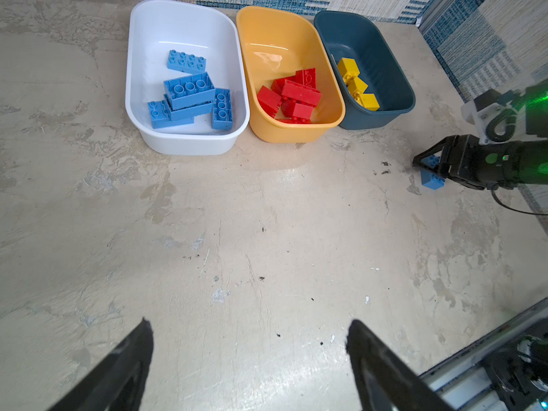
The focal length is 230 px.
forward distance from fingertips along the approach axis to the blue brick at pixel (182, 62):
39.7 cm
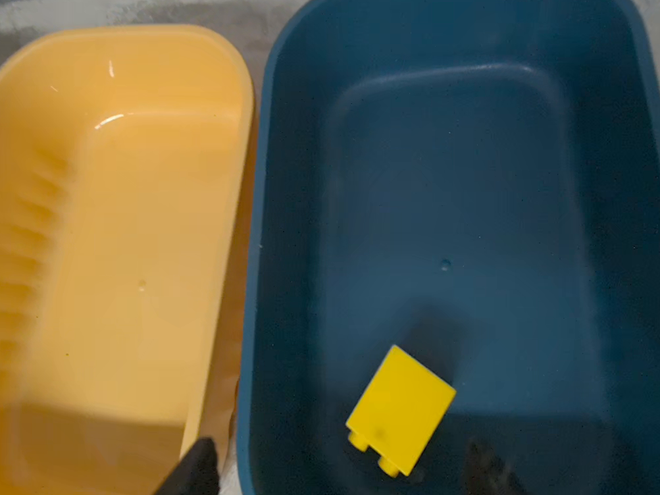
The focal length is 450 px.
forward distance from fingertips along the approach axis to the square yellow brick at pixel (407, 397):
7.6 cm
